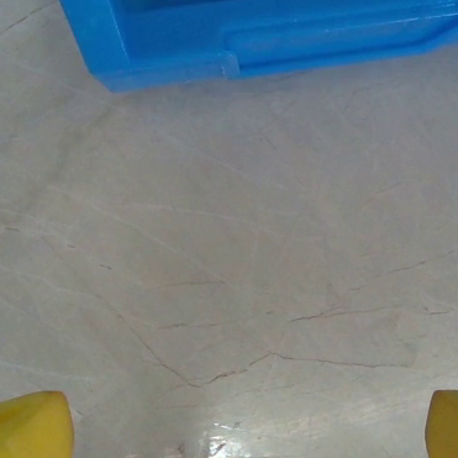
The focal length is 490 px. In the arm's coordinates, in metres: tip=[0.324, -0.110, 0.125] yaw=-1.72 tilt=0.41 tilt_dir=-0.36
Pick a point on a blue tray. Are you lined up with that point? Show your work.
Blue tray: at (159, 10)
Spot straight below the gripper: (223, 307)
Offset right in the picture ≈ -0.019 m
Offset up in the picture ≈ 0.094 m
Picture right, in the arm's axes = (cos(yaw), sin(yaw)) = (cos(-1.72), sin(-1.72)) = (-0.149, -0.989)
Picture up, in the arm's axes = (-sin(yaw), cos(yaw)) = (0.989, -0.149)
Move = offset right × picture right + offset up × picture up = -0.019 × (-0.149, -0.989) + 0.094 × (0.989, -0.149) = (0.096, 0.005) m
New position = tip + move = (0.324, -0.110) + (0.096, 0.005) = (0.420, -0.105) m
Length of the move = √(0.096² + 0.005²) = 0.096 m
Lined up (within 0.02 m)? 0.096 ≥ 0.02, so no
